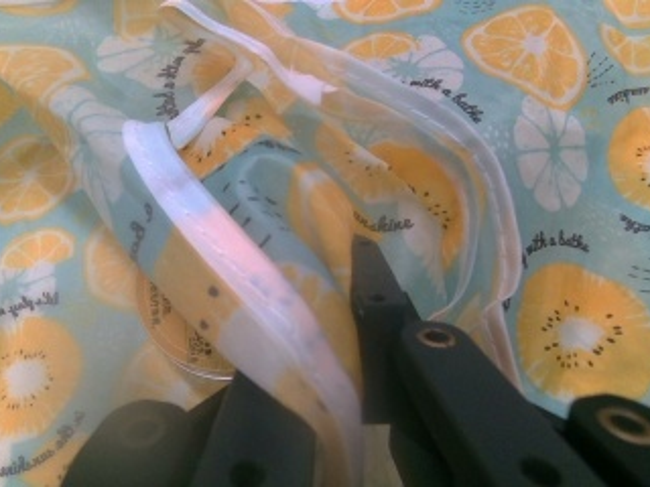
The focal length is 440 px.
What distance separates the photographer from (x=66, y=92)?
0.517 ft

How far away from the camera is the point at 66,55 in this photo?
169mm

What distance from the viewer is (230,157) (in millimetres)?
132

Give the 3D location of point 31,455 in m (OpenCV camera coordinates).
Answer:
(-0.096, 0.070, 0.137)

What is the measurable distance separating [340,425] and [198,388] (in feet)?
0.273

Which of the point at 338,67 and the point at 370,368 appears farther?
the point at 338,67

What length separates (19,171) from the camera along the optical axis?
0.184 metres

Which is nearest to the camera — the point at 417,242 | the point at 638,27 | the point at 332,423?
the point at 332,423

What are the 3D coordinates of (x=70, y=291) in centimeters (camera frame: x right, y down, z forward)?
(-10.0, 1.9, 16.6)

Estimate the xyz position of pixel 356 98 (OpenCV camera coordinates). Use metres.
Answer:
(0.011, -0.052, 0.159)

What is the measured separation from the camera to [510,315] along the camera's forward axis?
14.2cm

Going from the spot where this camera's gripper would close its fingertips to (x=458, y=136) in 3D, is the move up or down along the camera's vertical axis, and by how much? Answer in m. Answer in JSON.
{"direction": "up", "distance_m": 0.041}

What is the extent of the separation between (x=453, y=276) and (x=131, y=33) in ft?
0.517

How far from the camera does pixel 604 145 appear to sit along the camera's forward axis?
0.176 m

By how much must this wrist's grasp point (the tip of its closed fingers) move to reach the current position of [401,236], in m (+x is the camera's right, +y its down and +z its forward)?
(0.025, -0.009, 0.040)

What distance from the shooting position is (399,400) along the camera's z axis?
0.072 meters

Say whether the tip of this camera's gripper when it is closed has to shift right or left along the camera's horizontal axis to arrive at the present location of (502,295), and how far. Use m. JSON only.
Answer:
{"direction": "right", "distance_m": 0.051}

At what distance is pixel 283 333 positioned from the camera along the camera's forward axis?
7.0 centimetres

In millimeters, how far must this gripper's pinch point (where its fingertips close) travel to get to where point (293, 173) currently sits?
28

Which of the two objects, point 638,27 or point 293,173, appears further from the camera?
point 638,27

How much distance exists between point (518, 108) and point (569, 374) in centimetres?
9.9

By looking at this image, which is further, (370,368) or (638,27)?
(638,27)

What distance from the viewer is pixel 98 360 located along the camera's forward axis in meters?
0.156

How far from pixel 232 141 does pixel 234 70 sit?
0.137 ft

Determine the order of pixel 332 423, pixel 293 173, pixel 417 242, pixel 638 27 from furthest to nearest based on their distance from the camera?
pixel 638 27, pixel 417 242, pixel 293 173, pixel 332 423

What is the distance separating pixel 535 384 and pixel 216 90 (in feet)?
0.468
